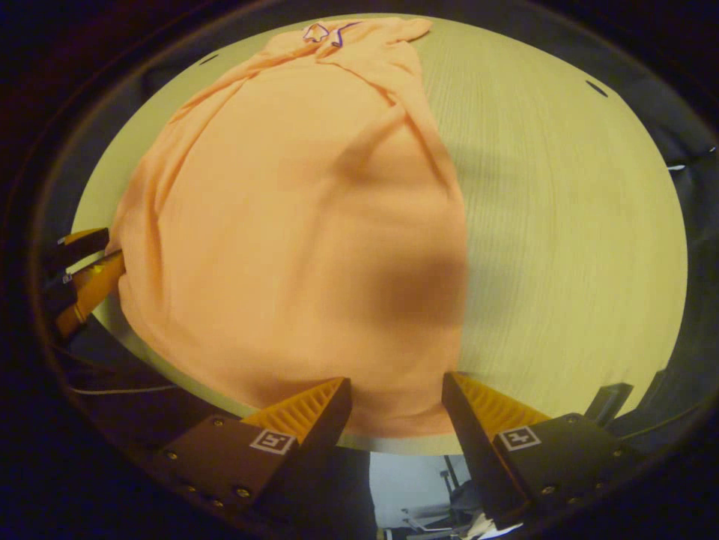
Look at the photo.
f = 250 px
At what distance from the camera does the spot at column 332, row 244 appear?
around 13.2 centimetres
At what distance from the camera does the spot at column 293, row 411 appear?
around 9.2 centimetres
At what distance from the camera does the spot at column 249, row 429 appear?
around 6.6 centimetres
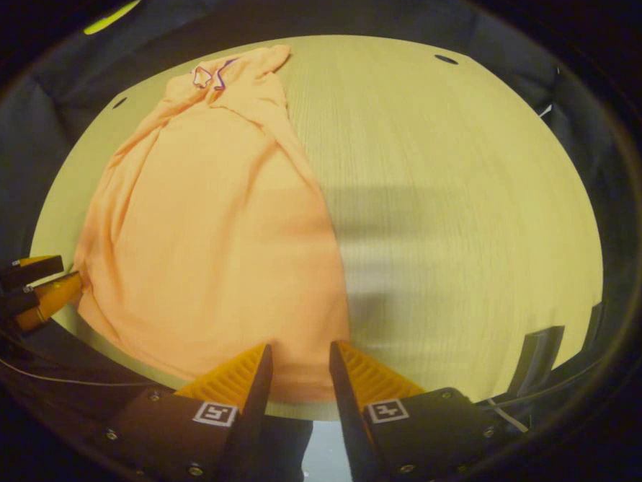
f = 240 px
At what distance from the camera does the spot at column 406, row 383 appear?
around 8.6 centimetres
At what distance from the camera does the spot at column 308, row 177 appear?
around 17.1 centimetres
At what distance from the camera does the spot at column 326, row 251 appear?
around 16.0 centimetres
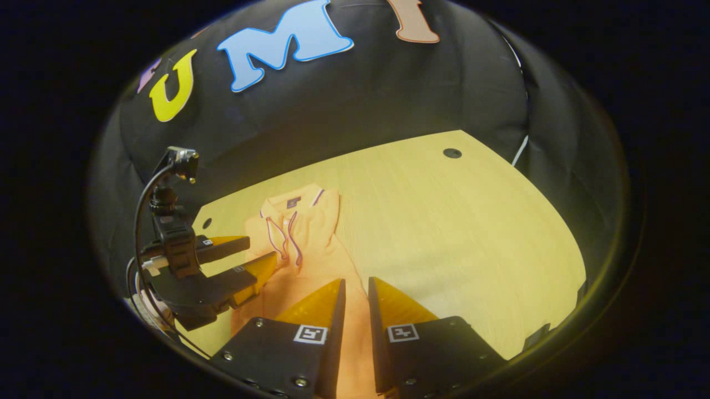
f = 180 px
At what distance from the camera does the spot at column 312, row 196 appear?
around 43.1 centimetres
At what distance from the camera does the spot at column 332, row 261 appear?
around 28.0 centimetres
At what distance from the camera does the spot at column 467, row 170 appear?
around 36.6 centimetres
